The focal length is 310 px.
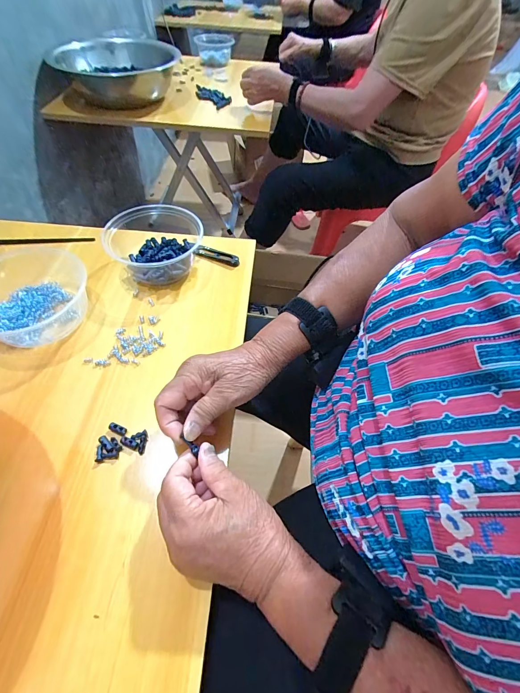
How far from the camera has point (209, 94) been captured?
2.981ft

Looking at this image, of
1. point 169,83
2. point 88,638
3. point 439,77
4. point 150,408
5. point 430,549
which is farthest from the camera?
point 169,83

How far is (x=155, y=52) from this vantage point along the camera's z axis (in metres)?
0.862

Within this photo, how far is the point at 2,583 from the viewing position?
0.843 ft

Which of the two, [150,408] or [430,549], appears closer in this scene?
[430,549]

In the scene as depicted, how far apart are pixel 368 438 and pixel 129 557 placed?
0.754ft

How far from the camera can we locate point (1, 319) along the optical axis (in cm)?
39.1

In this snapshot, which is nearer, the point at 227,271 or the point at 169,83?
the point at 227,271

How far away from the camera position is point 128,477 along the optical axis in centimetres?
31.4

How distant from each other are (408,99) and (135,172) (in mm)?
1171

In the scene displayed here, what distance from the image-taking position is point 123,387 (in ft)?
1.211

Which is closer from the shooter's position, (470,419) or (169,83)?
(470,419)

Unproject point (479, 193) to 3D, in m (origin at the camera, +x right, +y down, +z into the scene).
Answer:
(0.155, -0.108, 0.222)

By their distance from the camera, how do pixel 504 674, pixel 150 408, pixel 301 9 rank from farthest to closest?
1. pixel 301 9
2. pixel 150 408
3. pixel 504 674

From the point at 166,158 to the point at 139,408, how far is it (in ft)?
5.405

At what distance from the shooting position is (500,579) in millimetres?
144

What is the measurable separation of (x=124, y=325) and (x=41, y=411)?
136 mm

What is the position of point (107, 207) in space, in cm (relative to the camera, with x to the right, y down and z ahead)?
(-53.6, -48.8, 110.2)

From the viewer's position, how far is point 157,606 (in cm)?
25.8

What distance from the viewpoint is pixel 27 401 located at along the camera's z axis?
0.351 m

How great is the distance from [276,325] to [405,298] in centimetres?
14.0

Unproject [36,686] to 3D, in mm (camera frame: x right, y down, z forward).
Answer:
(-163, 247, 228)

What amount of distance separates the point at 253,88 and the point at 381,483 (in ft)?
3.264
